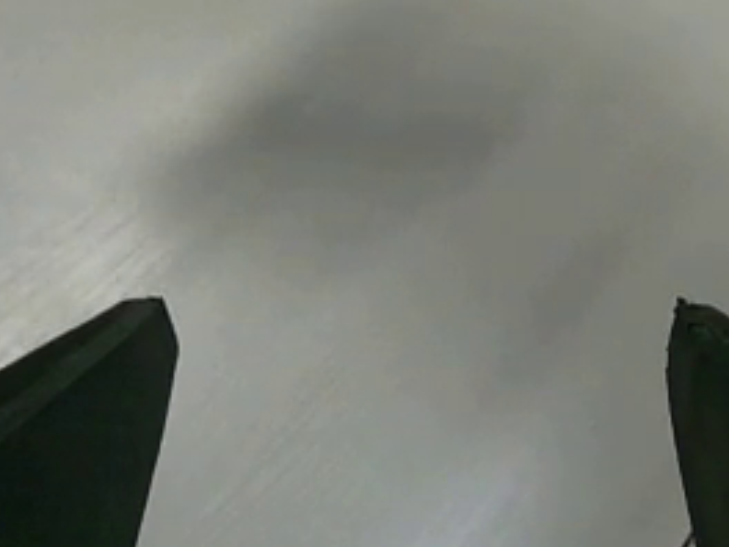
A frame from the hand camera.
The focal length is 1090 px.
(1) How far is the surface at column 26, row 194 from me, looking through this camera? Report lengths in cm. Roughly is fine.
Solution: About 46 cm.
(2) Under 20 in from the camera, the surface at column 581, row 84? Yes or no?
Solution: No.
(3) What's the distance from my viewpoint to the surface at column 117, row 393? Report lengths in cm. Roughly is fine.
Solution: About 13 cm.
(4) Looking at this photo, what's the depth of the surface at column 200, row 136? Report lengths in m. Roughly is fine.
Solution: About 0.50 m.
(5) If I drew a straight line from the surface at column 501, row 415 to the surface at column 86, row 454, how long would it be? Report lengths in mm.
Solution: About 422 mm.
